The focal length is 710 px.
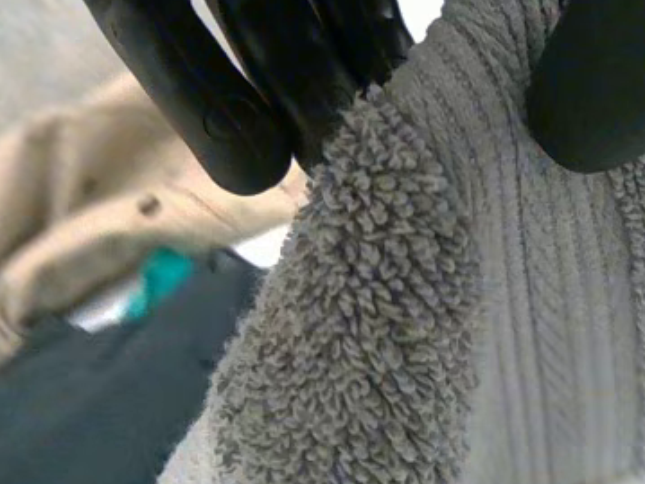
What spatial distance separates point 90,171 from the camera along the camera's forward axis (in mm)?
613

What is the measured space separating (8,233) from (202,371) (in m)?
0.288

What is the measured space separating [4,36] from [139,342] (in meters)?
0.395

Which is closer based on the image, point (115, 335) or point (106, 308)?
point (115, 335)

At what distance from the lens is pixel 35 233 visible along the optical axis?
1.904ft

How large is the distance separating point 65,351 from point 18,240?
0.166m

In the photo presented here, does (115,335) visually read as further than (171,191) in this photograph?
No

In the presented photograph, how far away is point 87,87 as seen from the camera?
68.3 cm

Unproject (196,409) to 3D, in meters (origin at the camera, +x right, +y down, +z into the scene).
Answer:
(-0.056, 0.076, 0.338)

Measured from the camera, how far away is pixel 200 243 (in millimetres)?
523

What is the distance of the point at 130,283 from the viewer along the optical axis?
1.818 ft

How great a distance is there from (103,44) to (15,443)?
0.434 m

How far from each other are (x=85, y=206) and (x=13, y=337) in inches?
4.77

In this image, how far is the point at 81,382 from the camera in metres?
0.372

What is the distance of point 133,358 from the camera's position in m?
0.362

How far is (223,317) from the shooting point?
0.360 meters

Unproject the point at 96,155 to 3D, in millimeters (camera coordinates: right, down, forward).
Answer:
(-185, -73, 608)

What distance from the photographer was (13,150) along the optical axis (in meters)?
0.560

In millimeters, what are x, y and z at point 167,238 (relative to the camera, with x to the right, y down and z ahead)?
(-110, -4, 529)

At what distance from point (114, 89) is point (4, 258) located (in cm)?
16.0
